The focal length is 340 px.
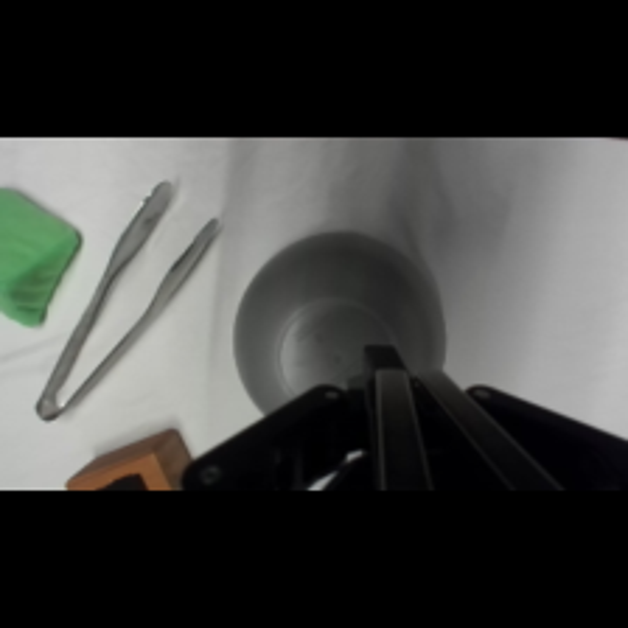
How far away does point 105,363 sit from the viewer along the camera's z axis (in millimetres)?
300

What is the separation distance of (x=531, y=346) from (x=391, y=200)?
162 mm

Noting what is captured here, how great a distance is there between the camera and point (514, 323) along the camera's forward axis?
0.271 meters

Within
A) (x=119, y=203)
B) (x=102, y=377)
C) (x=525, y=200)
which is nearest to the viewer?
(x=525, y=200)

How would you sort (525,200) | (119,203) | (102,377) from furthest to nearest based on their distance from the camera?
(102,377), (119,203), (525,200)

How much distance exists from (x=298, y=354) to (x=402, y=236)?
0.126 meters

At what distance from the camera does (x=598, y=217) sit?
25.6 cm

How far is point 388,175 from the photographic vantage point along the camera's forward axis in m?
0.263

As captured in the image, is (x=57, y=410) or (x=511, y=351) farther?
(x=57, y=410)

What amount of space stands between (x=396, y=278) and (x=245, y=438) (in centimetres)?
16.2

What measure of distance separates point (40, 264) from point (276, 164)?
0.658 feet

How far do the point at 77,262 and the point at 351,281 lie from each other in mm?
238

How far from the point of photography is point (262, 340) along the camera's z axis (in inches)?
9.35

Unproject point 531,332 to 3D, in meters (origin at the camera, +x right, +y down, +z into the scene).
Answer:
(0.172, 0.011, 0.271)

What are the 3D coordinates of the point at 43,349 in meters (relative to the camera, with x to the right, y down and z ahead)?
(-0.243, 0.028, 0.303)

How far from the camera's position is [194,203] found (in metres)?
0.276

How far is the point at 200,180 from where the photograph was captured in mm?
273

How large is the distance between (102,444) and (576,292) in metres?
0.424

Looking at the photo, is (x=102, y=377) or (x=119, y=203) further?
(x=102, y=377)

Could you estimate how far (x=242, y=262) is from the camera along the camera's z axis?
280 millimetres

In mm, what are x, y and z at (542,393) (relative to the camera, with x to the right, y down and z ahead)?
(185, 62, 276)

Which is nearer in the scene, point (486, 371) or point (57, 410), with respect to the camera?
point (486, 371)

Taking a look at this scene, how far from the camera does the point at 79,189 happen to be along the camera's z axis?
0.281 m
